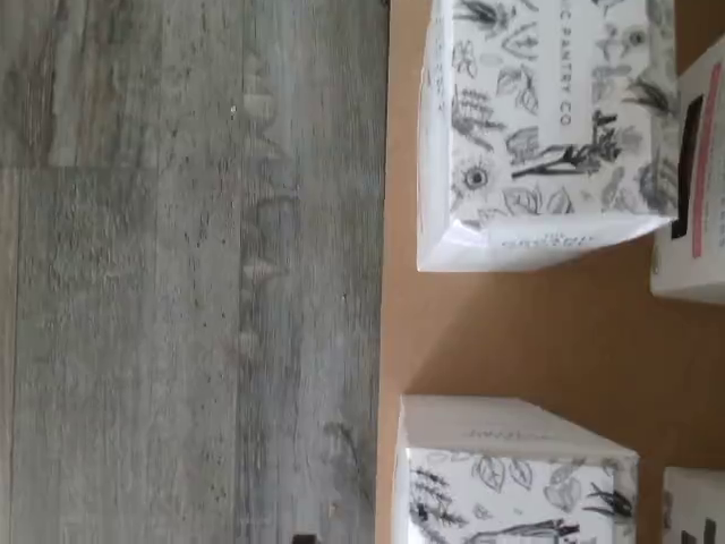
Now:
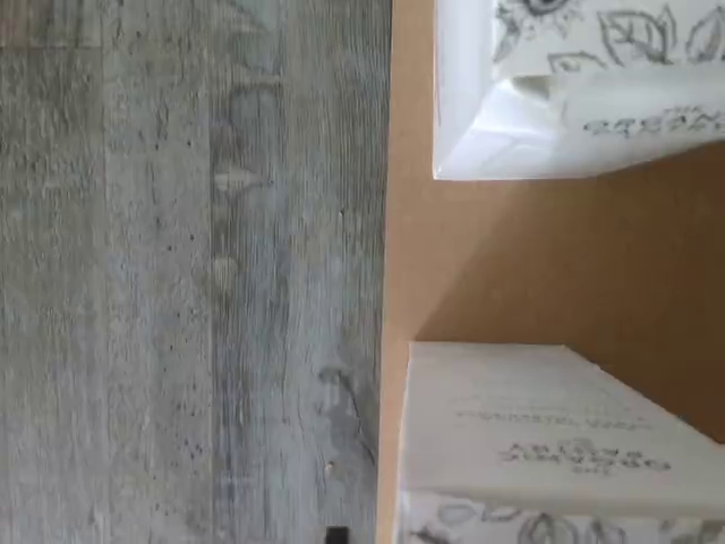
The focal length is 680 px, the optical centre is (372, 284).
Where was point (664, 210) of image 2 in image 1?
[589, 294]
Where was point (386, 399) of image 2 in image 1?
[382, 441]
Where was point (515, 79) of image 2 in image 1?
[462, 221]
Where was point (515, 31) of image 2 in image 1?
[461, 196]
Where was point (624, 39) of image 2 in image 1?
[516, 202]
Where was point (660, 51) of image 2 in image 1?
[534, 209]
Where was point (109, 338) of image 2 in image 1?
[152, 398]
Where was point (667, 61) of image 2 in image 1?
[538, 214]
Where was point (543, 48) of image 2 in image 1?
[475, 206]
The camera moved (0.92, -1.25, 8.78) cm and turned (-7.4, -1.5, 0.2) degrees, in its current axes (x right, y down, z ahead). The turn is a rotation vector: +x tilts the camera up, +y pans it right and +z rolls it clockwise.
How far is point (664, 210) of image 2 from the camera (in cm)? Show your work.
In image 1: (589, 294)
Lens distortion: small
Corrected for the turn = (589, 294) rotated by (7.4, 1.5, -0.2) degrees = (610, 205)
Disparity in x = 610 - 664 = -54 px
Pixels from centre = 610 - 372 = 238 px
Depth = (focal length * move right - pixels from centre * move ahead) / disparity = (680 * 0.92 - 238 * 8.78) / (-54) = (625.6 - 2089.64) / (-54) = -1464.04 / (-54) = 27.1 cm
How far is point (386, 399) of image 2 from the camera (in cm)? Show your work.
In image 1: (382, 441)
Lens distortion: small
Corrected for the turn = (382, 441) rotated by (7.4, 1.5, -0.2) degrees = (400, 351)
Disparity in y = 351 - 399 = -48 px
Pixels from centre = 351 - 284 = 67 px
Depth = (focal length * move down - pixels from centre * move ahead) / disparity = (680 * (-1.25) - 67 * 8.78) / (-48) = (-850 - 588.26) / (-48) = -1438.26 / (-48) = 30.0 cm
